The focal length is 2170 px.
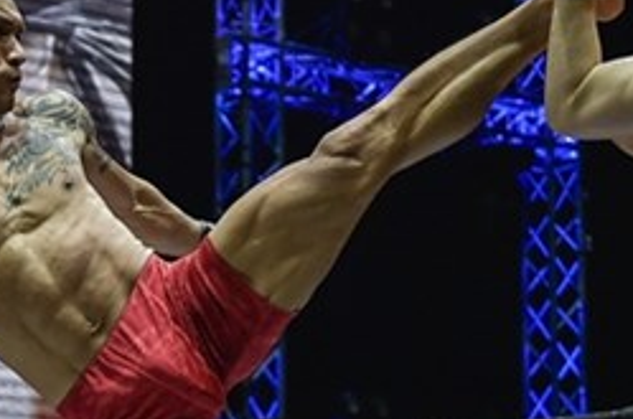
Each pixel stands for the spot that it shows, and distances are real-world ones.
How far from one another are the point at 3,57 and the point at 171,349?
58cm

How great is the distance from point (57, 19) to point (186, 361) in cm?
348

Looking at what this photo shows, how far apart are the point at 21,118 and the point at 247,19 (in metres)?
3.69

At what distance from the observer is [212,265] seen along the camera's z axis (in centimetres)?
341

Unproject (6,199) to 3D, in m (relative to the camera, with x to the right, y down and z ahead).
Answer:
(-0.51, -0.02, 3.54)

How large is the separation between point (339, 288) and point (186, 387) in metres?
5.35

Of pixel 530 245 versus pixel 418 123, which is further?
pixel 530 245

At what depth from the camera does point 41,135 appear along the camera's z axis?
3.68 metres

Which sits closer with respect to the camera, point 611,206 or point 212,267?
point 212,267

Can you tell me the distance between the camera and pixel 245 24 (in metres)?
7.36

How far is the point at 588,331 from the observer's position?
30.3ft

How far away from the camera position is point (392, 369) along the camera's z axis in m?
8.81

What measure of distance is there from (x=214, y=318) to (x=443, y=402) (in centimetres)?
563

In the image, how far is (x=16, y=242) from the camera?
3.49 meters

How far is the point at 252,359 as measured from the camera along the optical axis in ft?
11.4

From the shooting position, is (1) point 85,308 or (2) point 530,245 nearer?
(1) point 85,308

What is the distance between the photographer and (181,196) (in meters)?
8.13

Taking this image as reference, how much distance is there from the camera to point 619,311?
30.5 ft

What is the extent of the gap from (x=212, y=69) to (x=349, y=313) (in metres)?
1.14

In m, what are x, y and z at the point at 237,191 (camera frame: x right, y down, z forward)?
(-0.27, -0.06, 7.33)

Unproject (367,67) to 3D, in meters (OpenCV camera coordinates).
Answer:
(0.19, -0.52, 7.95)
